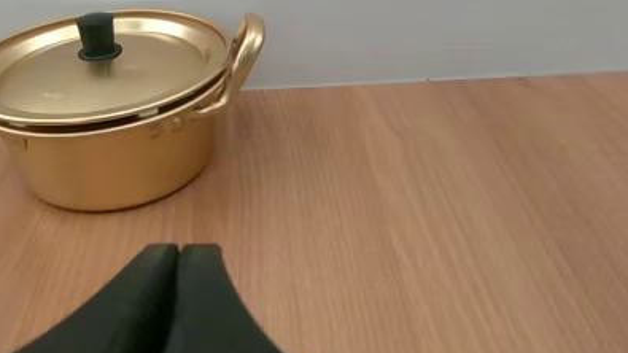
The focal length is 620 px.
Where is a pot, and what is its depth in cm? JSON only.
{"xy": [112, 155], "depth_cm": 33.8}
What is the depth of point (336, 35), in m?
0.48
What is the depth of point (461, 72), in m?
0.49
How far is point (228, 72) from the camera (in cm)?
36.9
